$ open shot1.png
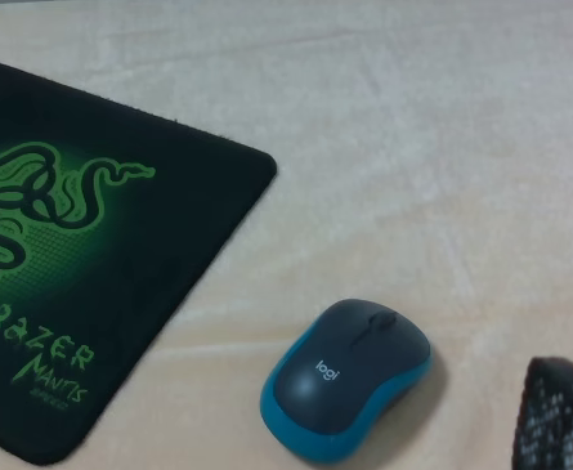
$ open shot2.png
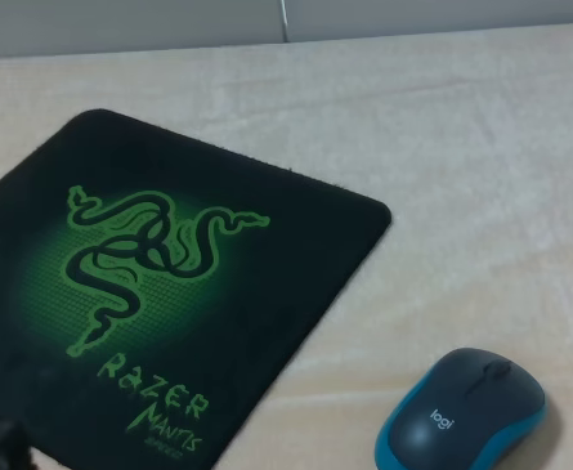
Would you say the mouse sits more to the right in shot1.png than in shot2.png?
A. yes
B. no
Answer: B
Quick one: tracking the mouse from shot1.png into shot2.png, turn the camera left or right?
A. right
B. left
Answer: A
